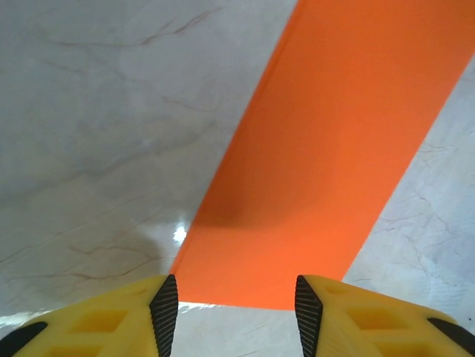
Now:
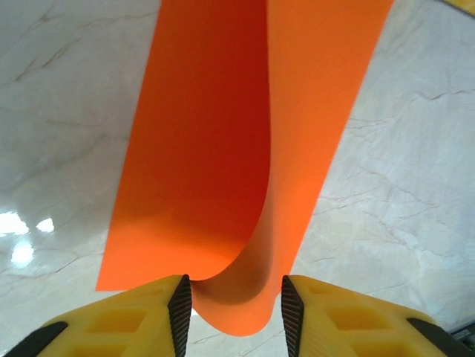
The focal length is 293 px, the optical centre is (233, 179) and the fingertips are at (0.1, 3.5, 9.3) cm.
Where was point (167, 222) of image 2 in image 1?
[244, 229]
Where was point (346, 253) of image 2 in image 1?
[380, 276]
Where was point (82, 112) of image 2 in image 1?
[199, 93]
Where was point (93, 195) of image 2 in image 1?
[184, 189]
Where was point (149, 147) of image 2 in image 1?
[251, 144]
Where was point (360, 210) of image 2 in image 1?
[402, 234]
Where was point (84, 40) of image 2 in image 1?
[225, 10]
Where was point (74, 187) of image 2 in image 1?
[168, 178]
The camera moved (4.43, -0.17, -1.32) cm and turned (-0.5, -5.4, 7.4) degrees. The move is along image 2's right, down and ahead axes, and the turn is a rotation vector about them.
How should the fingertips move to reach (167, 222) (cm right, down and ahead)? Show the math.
In image 1: (244, 229)
Lens distortion: small
Corrected for the turn = (244, 229) rotated by (0.5, 5.4, -7.4) degrees = (278, 223)
Disparity in x = 278 - 167 = 111 px
Pixels from centre = 278 - 233 = 45 px
Depth = (focal length * move right - pixels from centre * move ahead) / disparity = (293 * 4.43 - 45 * (-1.32)) / 111 = (1297.99 - (-59.4)) / 111 = 1357.39 / 111 = 12.2 cm
Right of the camera = (x - centre x) * depth / focal length = (167 - 233) * 12.2 / 293 = -2.7 cm
Down from the camera = (y - centre y) * depth / focal length = (222 - 179) * 12.2 / 293 = 1.8 cm
From the fingertips = (right, down, depth) - fingertips = (-2.7, 1.8, 12.2) - (0.1, 3.5, 9.3) = (-2.8, -1.7, 2.9) cm
Would closing now pinch that exact spot? no
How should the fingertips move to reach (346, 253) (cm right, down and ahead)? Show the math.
In image 1: (380, 276)
Lens distortion: small
Corrected for the turn = (380, 276) rotated by (0.5, 5.4, -7.4) degrees = (428, 256)
Disparity in x = 428 - 346 = 82 px
Pixels from centre = 428 - 233 = 195 px
Depth = (focal length * move right - pixels from centre * move ahead) / disparity = (293 * 4.43 - 195 * (-1.32)) / 82 = (1297.99 - (-257.4)) / 82 = 1555.39 / 82 = 19.0 cm
Right of the camera = (x - centre x) * depth / focal length = (346 - 233) * 19.0 / 293 = 7.3 cm
Down from the camera = (y - centre y) * depth / focal length = (253 - 179) * 19.0 / 293 = 4.8 cm
From the fingertips = (right, down, depth) - fingertips = (7.3, 4.8, 19.0) - (0.1, 3.5, 9.3) = (7.2, 1.3, 9.7) cm
Would closing now pinch that exact spot? no
